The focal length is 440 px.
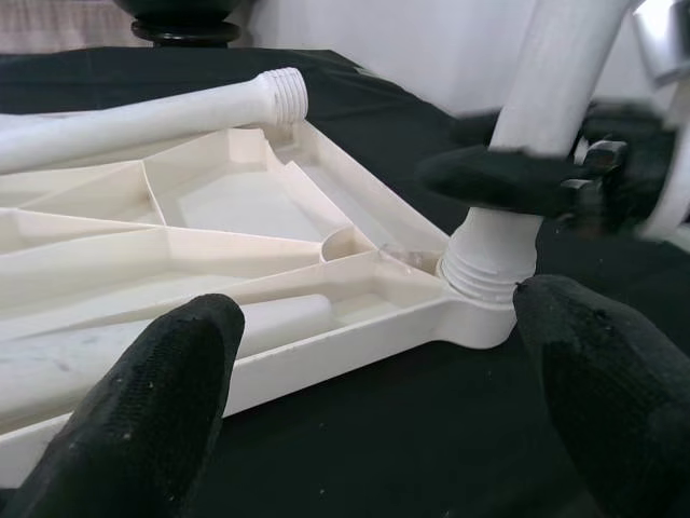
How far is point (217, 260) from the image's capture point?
0.892 ft

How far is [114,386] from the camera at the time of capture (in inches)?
2.52

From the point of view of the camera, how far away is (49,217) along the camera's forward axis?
0.926 feet

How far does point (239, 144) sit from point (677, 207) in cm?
34.1

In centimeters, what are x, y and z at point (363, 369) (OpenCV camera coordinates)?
(1.0, 5.8, 23.1)

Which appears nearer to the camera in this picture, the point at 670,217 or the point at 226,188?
the point at 670,217

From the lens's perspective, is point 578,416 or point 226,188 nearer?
point 578,416

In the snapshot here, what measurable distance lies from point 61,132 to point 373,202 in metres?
0.249

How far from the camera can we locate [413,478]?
0.619 feet

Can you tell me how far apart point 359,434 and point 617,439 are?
0.490ft

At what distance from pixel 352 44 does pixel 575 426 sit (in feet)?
2.815

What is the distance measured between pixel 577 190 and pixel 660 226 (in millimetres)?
34

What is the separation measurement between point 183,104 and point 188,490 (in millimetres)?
375

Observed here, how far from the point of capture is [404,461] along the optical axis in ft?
0.638

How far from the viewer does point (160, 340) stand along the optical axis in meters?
0.073

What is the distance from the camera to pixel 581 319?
0.075m

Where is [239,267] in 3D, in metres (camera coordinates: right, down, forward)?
(-0.066, 0.005, 0.272)

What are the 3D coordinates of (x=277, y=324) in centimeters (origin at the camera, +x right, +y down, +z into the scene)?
(-3.5, 3.3, 22.3)

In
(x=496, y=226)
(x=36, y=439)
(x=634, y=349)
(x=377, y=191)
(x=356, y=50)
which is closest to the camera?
(x=634, y=349)

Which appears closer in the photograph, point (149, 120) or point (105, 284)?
point (105, 284)

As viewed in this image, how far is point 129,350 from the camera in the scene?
0.072m

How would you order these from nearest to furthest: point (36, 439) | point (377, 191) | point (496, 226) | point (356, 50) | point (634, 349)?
point (634, 349) → point (36, 439) → point (496, 226) → point (377, 191) → point (356, 50)

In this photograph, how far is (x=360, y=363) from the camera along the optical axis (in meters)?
0.229
